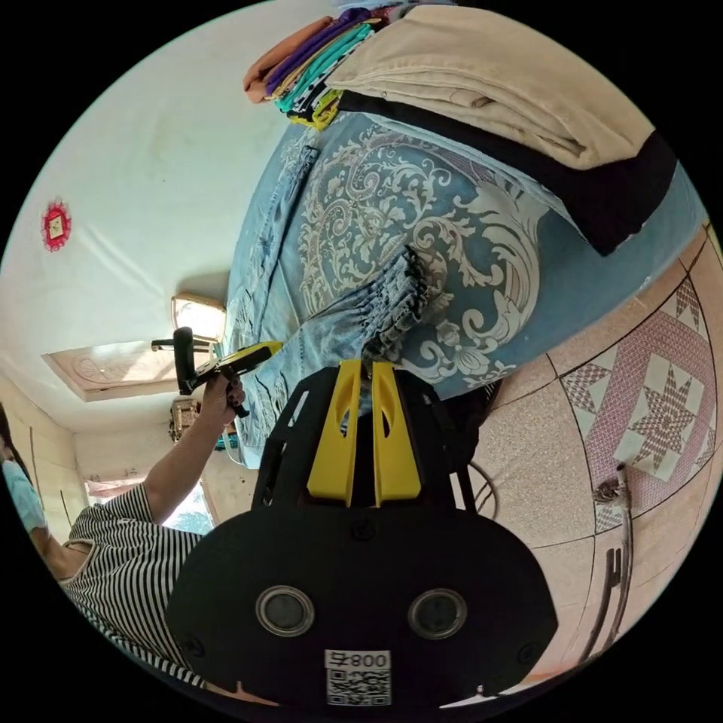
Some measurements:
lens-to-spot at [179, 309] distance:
931 mm.
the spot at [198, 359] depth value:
1648 mm.
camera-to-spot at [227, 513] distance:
2234 mm.
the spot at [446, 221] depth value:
159 mm.
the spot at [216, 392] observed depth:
340 mm.
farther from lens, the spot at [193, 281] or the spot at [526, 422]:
The spot at [193, 281].
